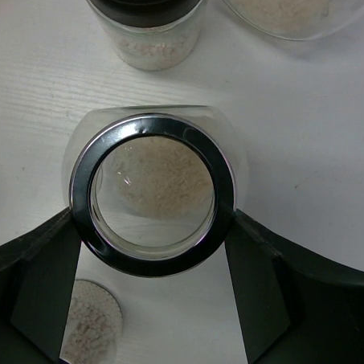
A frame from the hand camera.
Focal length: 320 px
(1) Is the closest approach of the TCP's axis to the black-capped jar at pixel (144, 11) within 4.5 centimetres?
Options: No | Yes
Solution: No
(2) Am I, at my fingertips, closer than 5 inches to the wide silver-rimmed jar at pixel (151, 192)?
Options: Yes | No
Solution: Yes
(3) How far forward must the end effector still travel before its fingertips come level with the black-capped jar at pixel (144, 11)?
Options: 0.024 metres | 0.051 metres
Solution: 0.051 metres
